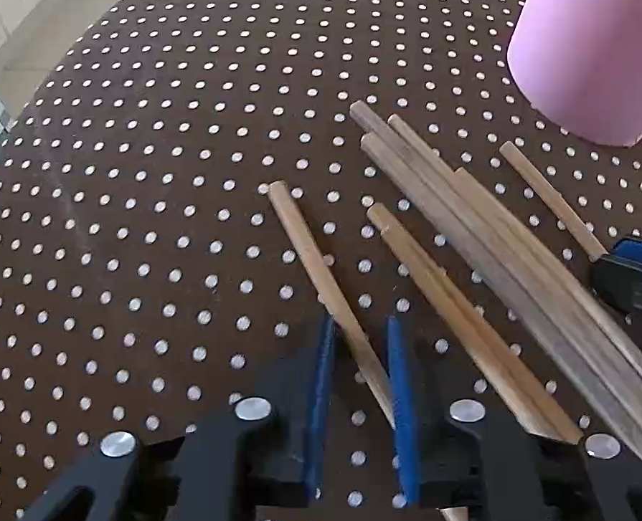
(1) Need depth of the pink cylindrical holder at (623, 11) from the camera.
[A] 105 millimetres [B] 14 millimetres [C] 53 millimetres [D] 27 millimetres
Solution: A
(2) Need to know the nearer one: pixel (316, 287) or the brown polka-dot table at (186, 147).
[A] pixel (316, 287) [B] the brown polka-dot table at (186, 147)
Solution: A
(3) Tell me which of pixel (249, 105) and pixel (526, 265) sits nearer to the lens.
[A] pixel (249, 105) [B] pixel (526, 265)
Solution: B
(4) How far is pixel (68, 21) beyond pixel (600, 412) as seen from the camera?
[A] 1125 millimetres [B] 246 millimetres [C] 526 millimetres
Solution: A
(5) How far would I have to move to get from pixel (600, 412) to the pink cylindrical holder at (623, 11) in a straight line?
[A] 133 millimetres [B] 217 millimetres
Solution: A
